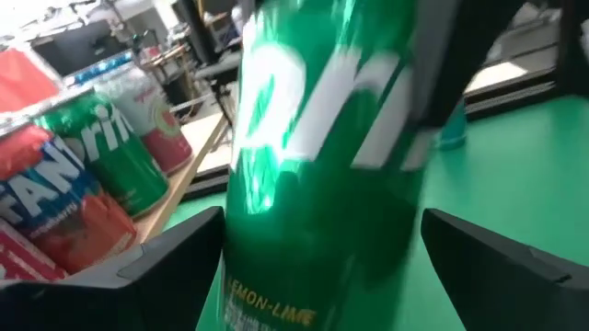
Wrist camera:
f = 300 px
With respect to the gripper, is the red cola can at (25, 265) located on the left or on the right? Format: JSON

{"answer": "left"}

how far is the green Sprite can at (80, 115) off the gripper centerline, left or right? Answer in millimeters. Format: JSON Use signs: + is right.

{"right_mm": -184}

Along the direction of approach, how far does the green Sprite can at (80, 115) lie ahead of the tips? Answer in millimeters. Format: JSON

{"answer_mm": 139}

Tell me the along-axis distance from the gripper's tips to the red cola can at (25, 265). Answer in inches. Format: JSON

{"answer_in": 1.8}

